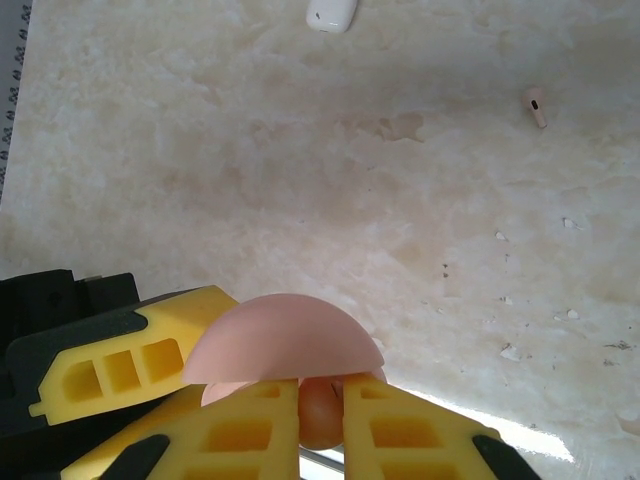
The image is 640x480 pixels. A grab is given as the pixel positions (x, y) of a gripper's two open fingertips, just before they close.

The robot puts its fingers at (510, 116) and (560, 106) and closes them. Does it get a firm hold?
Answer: Yes

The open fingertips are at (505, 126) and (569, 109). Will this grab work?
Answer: Yes

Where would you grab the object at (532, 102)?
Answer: [[515, 117], [554, 105]]

